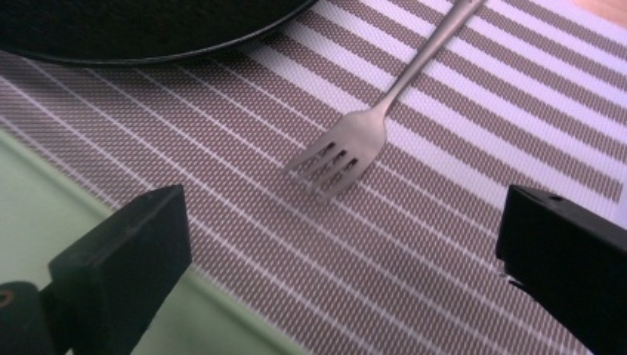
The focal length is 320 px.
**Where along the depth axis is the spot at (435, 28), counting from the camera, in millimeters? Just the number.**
169

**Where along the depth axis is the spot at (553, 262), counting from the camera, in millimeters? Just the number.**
74

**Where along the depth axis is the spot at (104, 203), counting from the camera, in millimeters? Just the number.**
119

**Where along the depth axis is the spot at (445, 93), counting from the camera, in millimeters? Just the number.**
153

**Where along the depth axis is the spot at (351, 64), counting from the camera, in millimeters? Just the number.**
155

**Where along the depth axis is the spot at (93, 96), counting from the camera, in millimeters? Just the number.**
136

